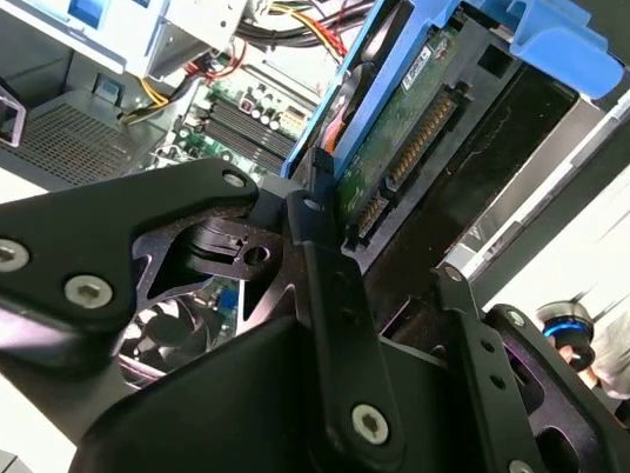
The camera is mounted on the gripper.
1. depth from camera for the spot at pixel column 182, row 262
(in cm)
about 11 cm
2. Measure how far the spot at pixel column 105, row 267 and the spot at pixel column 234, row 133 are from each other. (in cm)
about 37 cm
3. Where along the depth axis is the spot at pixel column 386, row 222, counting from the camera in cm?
about 12 cm
